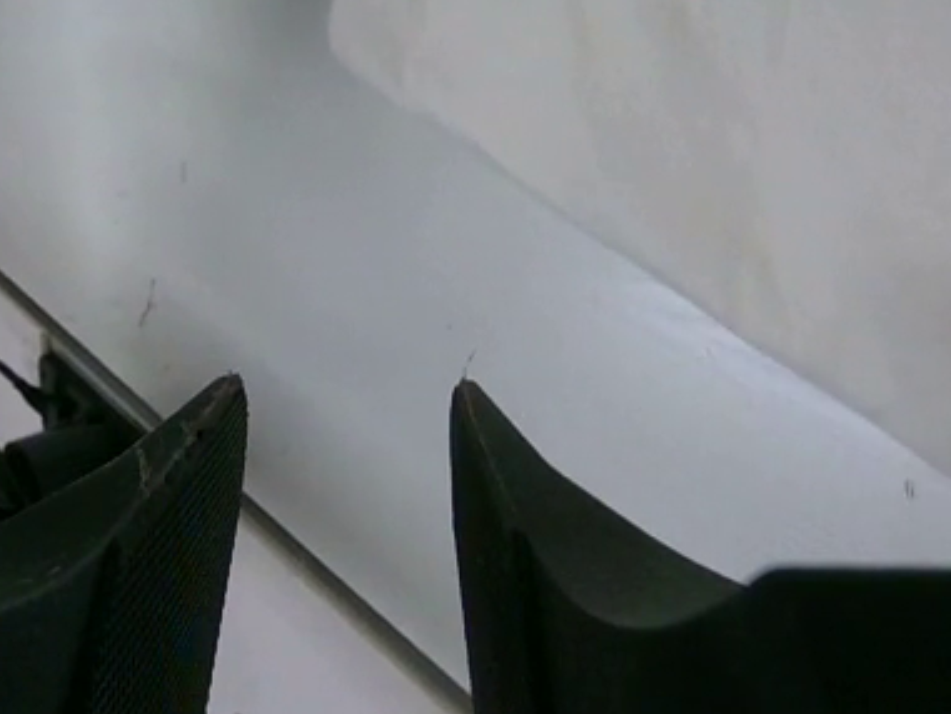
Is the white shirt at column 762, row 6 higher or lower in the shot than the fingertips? Higher
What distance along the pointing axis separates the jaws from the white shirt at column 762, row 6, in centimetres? Approx. 14.8 centimetres
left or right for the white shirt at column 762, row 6 Right
